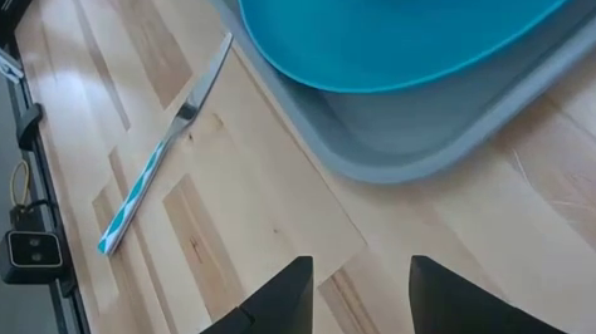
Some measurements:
Prompt: On which side, left or right, of the fingers is the teal-and-white handle?
Response: Left

Prompt: To center the light blue cutlery on the gripper's axis, what sideways and vertical motion is required (centimetres)?
Response: 12.9 centimetres left / 0.2 centimetres up

Prompt: Robot self-check: advance 20 centimetres in gripper direction; still short of the teal-and-white handle? Answer yes or no.
Response: Yes

Prompt: How far to go forward till I'm level with the light blue cutlery (centimetres)?
Response: ~26.8 centimetres

